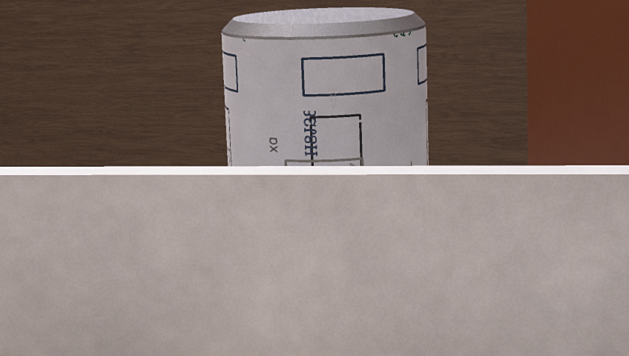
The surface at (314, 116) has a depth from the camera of 47.8 cm.
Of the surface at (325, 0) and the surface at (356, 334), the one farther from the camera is the surface at (325, 0).
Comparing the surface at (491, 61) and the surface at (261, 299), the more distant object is the surface at (491, 61).
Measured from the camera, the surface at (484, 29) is 326.8 cm away.
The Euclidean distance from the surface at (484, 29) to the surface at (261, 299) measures 291.5 cm.
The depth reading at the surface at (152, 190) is 40.7 cm.
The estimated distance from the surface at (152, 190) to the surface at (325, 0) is 297.7 cm.
